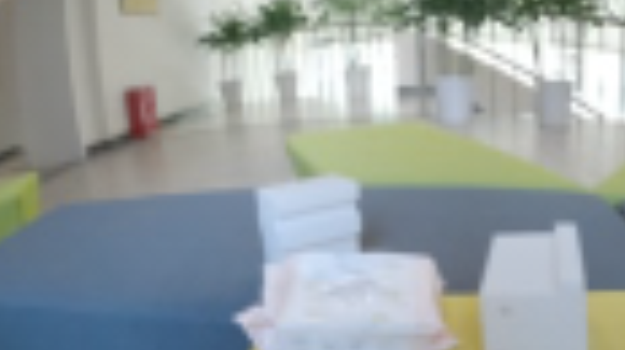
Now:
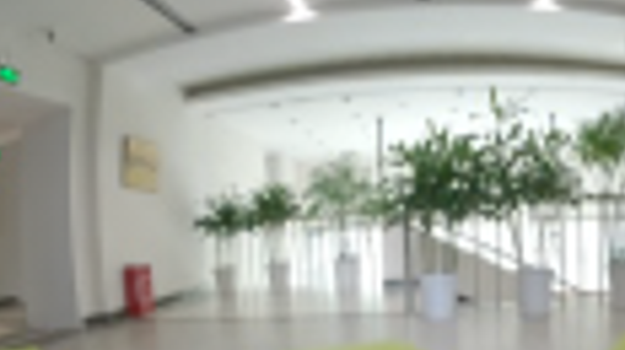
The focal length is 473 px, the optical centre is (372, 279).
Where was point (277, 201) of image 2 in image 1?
[284, 13]
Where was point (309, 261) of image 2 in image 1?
[319, 72]
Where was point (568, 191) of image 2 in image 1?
[592, 9]
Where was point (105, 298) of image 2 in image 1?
[107, 125]
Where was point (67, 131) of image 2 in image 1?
out of view
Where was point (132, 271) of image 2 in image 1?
[134, 94]
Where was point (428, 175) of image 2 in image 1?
out of view
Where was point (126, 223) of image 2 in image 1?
[127, 48]
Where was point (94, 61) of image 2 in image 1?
out of view
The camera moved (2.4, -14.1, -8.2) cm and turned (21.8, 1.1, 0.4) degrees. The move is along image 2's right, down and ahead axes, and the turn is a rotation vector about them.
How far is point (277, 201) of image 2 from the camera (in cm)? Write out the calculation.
Same point in image 1: (284, 13)
Lens distortion: too large to triangulate
Depth ≈ 604.0 cm
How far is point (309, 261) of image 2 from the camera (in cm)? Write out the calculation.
Same point in image 1: (319, 72)
Lens distortion: too large to triangulate
Depth ≈ 619.7 cm
